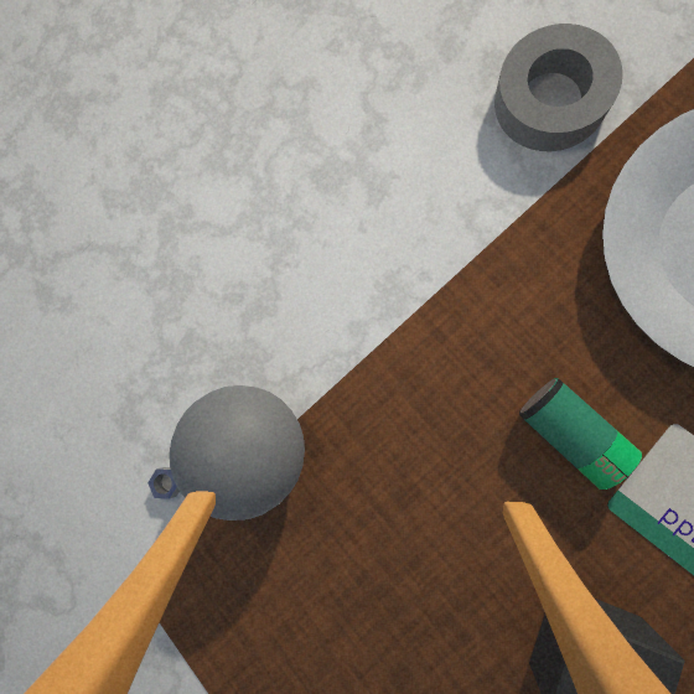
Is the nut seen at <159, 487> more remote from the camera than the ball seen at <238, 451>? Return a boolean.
true
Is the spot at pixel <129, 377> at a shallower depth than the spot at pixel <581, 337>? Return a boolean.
false
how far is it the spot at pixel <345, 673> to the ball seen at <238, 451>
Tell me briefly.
Roughly 0.140 m in a straight line.
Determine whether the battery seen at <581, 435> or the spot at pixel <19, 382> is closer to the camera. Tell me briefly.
The battery seen at <581, 435> is closest.
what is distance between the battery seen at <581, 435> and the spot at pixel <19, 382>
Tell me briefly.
approx 0.324 m
